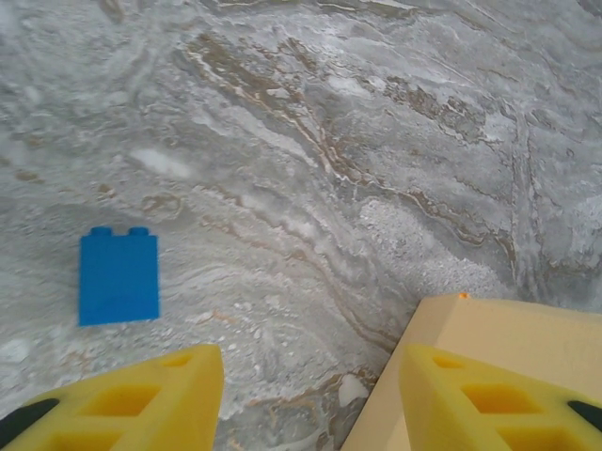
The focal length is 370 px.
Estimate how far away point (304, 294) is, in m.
0.232
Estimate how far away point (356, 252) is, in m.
0.257
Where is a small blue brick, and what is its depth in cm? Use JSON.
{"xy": [118, 276], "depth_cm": 16.1}
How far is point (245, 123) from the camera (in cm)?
24.2
